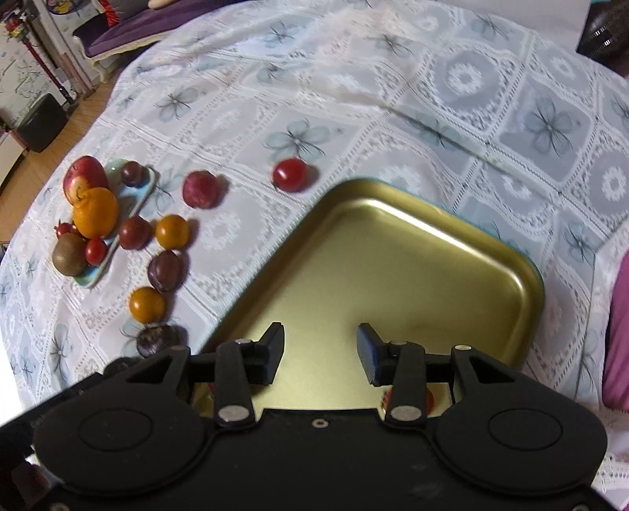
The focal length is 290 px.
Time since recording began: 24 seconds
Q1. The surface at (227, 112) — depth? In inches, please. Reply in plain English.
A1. About 14.3 in.

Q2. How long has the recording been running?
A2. 24 seconds

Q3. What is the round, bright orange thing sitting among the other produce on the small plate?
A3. An orange or similar citrus fruit

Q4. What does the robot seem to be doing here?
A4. Sorting or moving fruit and vegetables

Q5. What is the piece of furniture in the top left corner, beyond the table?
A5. A purple cushioned seat

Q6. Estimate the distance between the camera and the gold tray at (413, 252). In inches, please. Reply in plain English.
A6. 9.7 in or so.

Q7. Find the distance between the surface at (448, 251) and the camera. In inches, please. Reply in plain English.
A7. The surface at (448, 251) sits about 9.4 in away.

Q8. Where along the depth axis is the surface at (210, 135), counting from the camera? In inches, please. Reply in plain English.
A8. Depth: 13.7 in.

